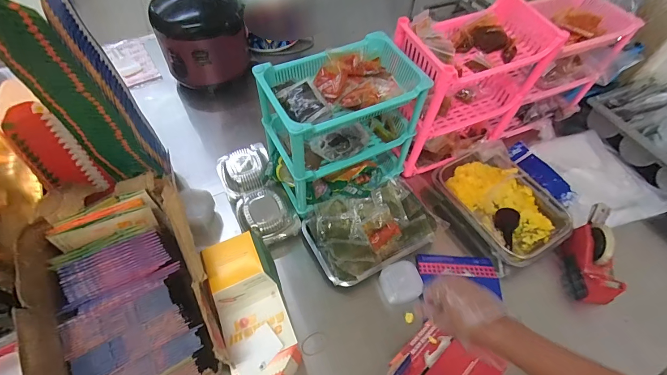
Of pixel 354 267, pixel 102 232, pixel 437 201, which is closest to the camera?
pixel 102 232

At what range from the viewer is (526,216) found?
0.849 m

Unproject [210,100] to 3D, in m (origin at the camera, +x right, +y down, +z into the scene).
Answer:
(-0.419, -0.296, 1.158)

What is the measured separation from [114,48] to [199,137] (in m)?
0.486

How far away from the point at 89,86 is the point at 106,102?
38 mm

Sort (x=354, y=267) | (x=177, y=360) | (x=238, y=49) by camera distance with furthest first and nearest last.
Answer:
1. (x=238, y=49)
2. (x=354, y=267)
3. (x=177, y=360)

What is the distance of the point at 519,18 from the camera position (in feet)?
2.496

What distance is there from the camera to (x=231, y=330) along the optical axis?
0.557 meters

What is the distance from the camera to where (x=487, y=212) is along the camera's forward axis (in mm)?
844

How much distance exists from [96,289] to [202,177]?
2.055 ft

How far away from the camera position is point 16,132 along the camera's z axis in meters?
0.605

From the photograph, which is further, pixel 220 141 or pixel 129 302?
pixel 220 141

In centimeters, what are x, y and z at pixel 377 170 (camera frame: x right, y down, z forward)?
(11.1, -4.3, 86.2)

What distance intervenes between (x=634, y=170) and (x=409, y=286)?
0.693 metres

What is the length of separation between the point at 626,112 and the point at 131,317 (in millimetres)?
1250

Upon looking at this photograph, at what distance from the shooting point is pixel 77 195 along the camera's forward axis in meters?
0.713

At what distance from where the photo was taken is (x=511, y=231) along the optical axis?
0.827 m

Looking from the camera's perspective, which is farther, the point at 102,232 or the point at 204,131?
the point at 204,131

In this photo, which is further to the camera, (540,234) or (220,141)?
(220,141)

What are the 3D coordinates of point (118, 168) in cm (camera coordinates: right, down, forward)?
(-46.8, -4.2, 73.8)

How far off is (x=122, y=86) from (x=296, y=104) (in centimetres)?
35.6

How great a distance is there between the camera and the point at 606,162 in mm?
920

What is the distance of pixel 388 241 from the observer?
0.809 metres
